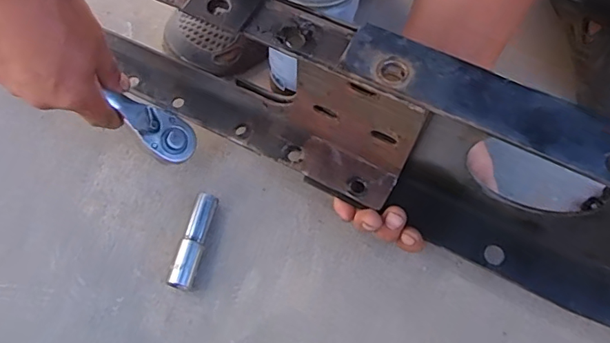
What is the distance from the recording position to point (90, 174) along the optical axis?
43.4cm

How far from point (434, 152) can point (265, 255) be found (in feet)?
0.53

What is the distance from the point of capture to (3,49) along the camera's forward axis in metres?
0.29

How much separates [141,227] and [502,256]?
282mm

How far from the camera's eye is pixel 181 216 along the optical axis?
421 millimetres

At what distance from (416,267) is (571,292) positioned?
4.14 inches

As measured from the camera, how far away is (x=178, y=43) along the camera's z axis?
460 millimetres

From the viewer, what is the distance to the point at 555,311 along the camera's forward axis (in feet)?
1.32

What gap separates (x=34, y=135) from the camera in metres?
0.45

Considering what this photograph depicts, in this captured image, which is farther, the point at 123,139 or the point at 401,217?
the point at 123,139

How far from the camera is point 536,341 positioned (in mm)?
393

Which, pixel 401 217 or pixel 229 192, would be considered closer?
pixel 401 217

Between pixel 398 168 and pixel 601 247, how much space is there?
0.14 metres

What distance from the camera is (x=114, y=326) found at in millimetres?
378

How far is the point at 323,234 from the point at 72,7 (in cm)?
25.6

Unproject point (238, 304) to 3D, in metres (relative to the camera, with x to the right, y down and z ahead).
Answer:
(-0.053, 0.103, 0.392)

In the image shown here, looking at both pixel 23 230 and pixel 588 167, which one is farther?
pixel 23 230

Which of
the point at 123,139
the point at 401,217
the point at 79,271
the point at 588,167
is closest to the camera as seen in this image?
the point at 588,167

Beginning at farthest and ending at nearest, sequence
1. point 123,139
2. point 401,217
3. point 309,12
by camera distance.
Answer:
point 123,139 > point 401,217 > point 309,12

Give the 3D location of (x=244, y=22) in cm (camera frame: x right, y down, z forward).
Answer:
(-3.4, -8.2, 26.8)

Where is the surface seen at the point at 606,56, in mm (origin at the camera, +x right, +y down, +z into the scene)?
(269, -103, 464)

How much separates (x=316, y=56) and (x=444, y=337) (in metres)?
0.24

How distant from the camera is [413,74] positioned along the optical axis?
25.5 cm
